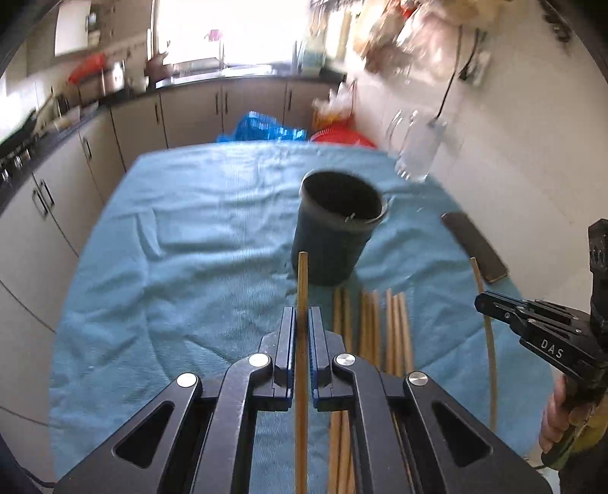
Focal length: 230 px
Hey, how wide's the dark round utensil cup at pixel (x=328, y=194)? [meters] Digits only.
0.069

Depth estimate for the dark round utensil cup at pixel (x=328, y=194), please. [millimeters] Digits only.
232

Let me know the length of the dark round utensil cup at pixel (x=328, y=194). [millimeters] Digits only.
120

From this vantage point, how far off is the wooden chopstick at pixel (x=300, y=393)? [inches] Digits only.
4.1

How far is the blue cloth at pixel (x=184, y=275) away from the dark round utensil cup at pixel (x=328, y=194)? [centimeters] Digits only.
18.0

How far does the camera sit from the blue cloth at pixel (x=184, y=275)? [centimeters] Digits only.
24.0

